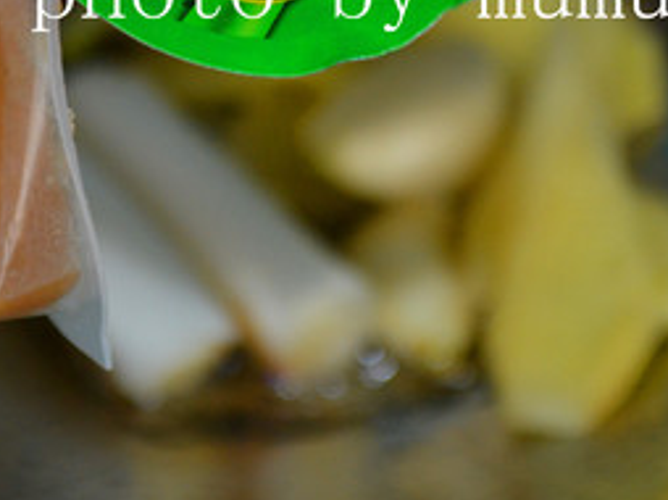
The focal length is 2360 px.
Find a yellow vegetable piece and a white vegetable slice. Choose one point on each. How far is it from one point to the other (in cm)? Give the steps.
Yellow vegetable piece: at (566, 261), depth ≈ 28.8 cm
White vegetable slice: at (227, 227), depth ≈ 29.7 cm
Difference in the image plane ≈ 4.2 cm
Depth difference = 29.7 − 28.8 = 0.9 cm
Distance = √(difference in the image plane² + depth difference²) = √(4.2² + 0.9²) = 4.3 cm
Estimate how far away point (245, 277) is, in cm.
29.2
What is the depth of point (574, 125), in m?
0.298
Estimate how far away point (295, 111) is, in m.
0.313
